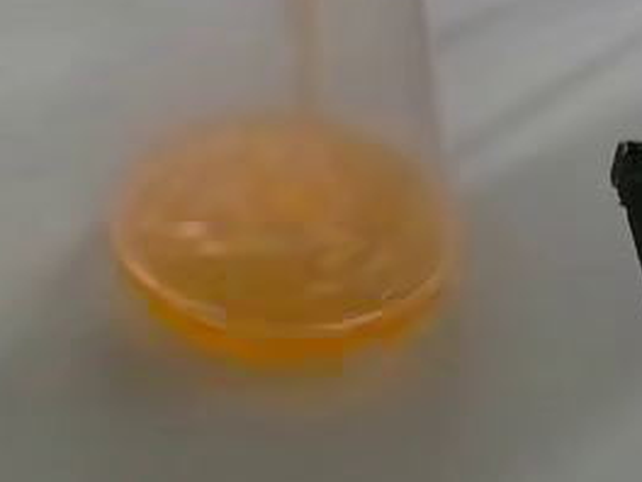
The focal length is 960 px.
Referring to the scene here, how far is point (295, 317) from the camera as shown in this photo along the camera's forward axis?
0.209 m

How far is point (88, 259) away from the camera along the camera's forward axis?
0.217 meters

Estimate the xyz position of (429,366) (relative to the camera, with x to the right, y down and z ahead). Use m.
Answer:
(0.022, 0.025, 0.205)

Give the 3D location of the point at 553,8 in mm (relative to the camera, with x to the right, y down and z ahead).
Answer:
(83, -84, 347)

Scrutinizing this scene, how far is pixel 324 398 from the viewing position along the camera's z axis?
19.7 cm

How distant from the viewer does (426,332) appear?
21.2 cm

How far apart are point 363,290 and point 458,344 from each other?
0.076ft

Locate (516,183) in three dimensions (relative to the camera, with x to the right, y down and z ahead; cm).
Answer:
(5.1, -1.6, 26.0)

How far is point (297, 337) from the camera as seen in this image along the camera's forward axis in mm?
204

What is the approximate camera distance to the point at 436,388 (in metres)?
0.201

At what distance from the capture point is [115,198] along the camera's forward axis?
23.3cm

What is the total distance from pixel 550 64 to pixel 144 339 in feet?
0.583

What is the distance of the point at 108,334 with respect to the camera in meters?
0.202

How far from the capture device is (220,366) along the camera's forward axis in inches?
7.89
